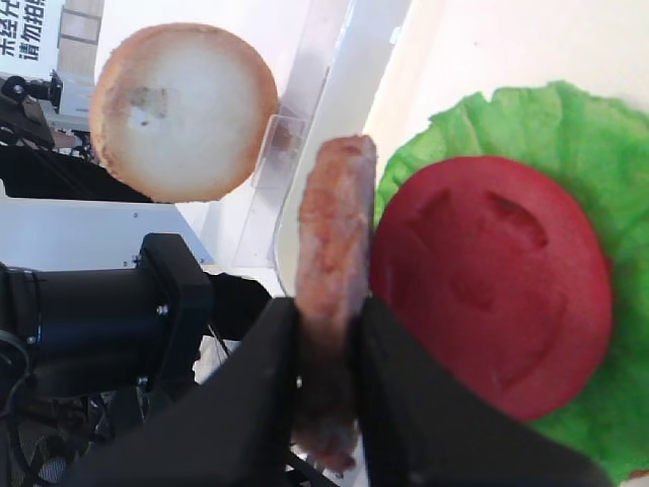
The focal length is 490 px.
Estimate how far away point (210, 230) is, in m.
0.370
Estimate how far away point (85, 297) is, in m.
0.368
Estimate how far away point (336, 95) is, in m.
0.228
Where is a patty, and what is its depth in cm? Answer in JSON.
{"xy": [330, 275], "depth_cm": 10.6}
